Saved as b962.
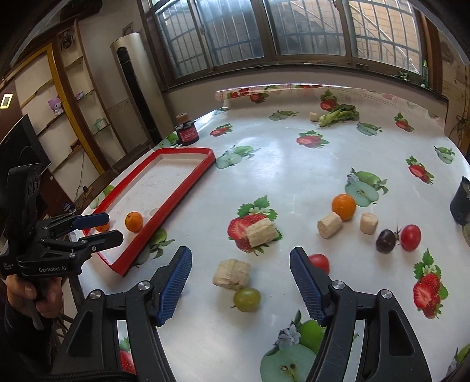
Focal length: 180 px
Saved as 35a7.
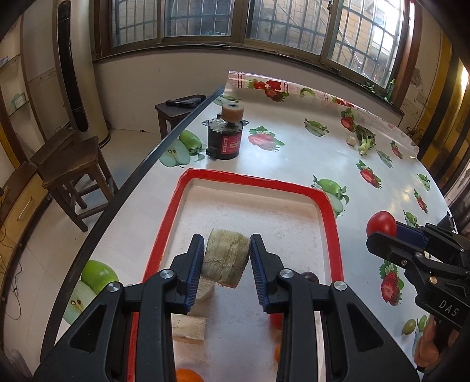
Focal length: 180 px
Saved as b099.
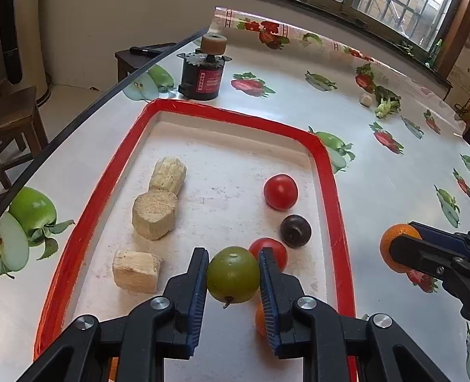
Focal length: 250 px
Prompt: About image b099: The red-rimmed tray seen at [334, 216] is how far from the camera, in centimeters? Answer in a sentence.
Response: The camera depth at the red-rimmed tray seen at [334, 216] is 22.4 cm.

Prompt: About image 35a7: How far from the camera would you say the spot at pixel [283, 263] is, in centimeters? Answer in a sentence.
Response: By my estimate, the spot at pixel [283, 263] is 19.5 cm from the camera.

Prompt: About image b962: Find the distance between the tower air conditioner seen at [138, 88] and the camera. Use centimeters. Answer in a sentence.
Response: The camera depth at the tower air conditioner seen at [138, 88] is 141.6 cm.

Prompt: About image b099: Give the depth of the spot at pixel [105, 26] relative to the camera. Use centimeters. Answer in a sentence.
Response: Along the camera's viewing axis, the spot at pixel [105, 26] is 120.1 cm out.

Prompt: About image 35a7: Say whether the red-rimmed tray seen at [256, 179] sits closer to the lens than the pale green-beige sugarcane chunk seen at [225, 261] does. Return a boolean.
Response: false

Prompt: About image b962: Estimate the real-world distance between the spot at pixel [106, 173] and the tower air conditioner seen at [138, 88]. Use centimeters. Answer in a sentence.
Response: distance from the spot at pixel [106, 173] to the tower air conditioner seen at [138, 88] is roughly 103.1 cm

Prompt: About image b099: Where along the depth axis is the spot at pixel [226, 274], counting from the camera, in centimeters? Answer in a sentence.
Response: The spot at pixel [226, 274] sits 10.6 cm from the camera.

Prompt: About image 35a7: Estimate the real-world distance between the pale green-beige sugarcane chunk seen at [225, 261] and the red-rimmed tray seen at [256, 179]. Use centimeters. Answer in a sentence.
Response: The pale green-beige sugarcane chunk seen at [225, 261] and the red-rimmed tray seen at [256, 179] sit about 15.5 cm from each other.

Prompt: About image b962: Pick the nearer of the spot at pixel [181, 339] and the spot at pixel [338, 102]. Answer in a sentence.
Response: When the spot at pixel [181, 339] and the spot at pixel [338, 102] are compared by distance to the camera, the closer is the spot at pixel [181, 339].

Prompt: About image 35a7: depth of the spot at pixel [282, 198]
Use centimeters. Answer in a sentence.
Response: The camera depth at the spot at pixel [282, 198] is 25.3 cm.

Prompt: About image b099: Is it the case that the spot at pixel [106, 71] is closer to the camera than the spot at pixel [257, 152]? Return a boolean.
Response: false

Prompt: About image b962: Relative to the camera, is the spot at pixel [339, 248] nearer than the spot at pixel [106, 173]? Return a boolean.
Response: true

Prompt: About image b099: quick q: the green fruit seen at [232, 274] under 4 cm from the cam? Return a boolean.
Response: false

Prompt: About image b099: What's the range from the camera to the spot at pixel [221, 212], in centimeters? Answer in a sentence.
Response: The spot at pixel [221, 212] appears at a camera distance of 22.4 cm.

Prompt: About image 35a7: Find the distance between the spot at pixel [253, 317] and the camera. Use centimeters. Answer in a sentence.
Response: The spot at pixel [253, 317] is at a depth of 15.3 cm.

